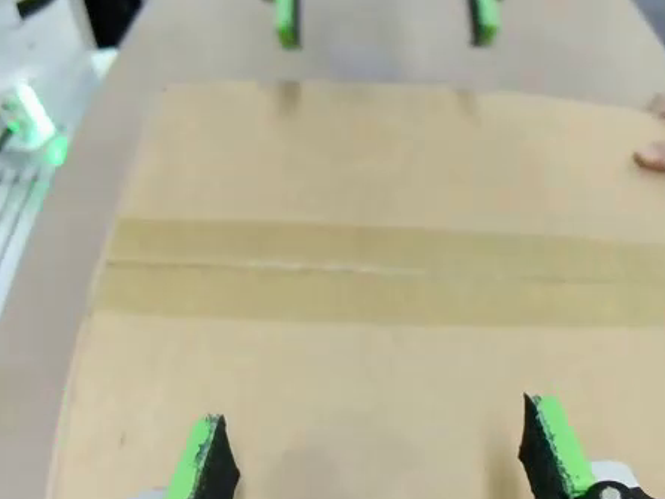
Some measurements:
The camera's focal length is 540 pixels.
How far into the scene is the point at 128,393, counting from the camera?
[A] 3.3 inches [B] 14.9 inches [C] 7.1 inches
C
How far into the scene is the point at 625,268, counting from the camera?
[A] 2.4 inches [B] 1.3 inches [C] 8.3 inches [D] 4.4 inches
C
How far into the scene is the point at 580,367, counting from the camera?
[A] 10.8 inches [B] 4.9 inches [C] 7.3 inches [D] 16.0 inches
C
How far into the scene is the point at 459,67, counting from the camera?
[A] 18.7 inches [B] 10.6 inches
A
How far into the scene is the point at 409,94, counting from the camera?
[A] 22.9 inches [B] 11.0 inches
B
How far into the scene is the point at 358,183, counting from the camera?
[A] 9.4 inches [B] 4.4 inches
A
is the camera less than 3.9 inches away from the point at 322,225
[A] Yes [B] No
B
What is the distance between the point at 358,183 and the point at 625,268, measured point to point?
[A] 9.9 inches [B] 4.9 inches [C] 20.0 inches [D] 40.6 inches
B
